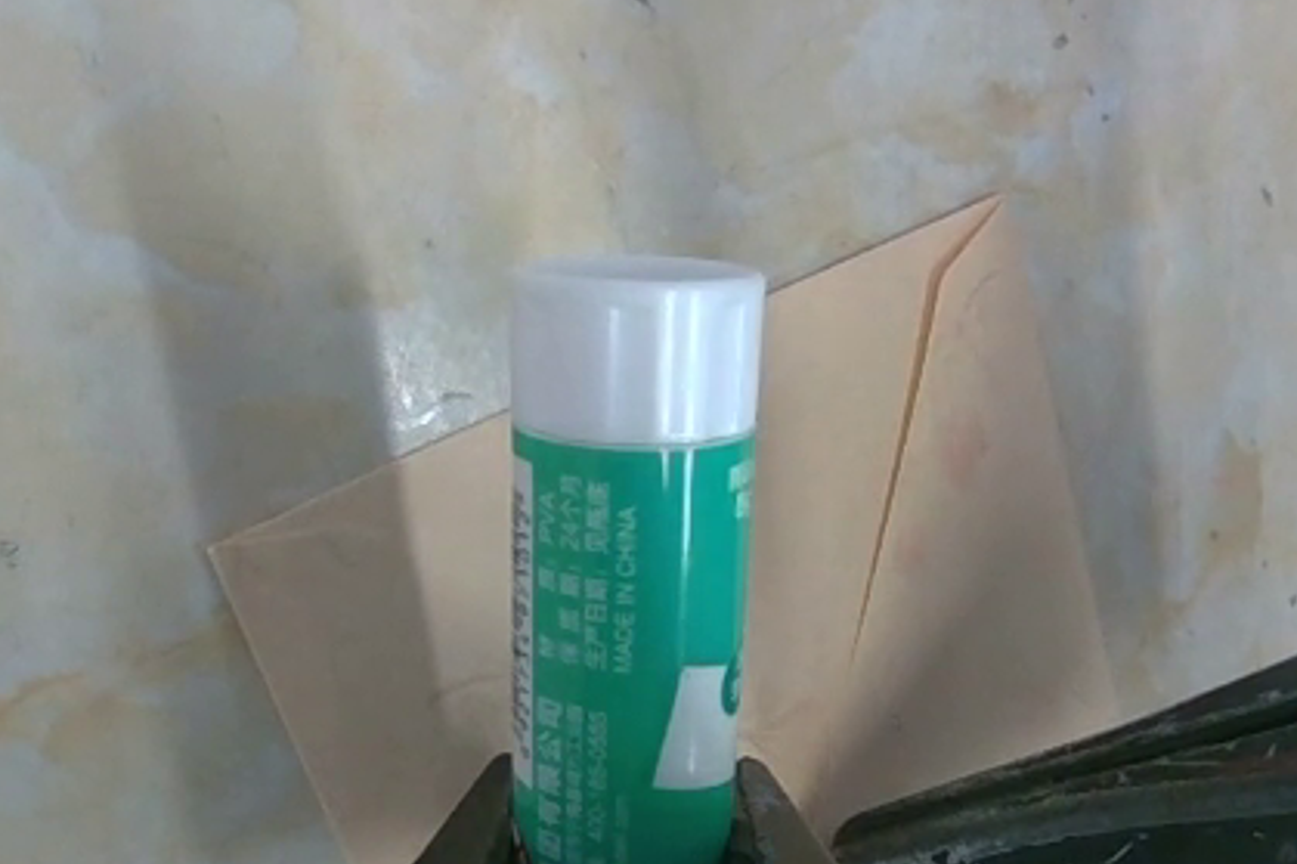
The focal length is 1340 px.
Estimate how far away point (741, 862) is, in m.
0.120
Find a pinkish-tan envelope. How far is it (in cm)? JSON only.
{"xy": [920, 642], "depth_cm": 18.0}
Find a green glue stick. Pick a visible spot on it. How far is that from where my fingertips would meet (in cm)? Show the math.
Where the fingertips would meet: pixel (628, 794), depth: about 14.9 cm
Green glue stick: pixel (639, 326), depth: about 9.5 cm
Ahead = object depth - fingertip depth = 9.5 - 14.9 = -5.4 cm
Right of the fingertips: about 0.1 cm
Down from the fingertips: about -4.0 cm
Straight-line distance = sqrt(ahead^2 + right^2 + down^2) = sqrt((-5.4)^2 + 0.1^2 + (-4.0)^2) = 6.7 cm
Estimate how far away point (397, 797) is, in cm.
14.7
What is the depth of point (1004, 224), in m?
0.178
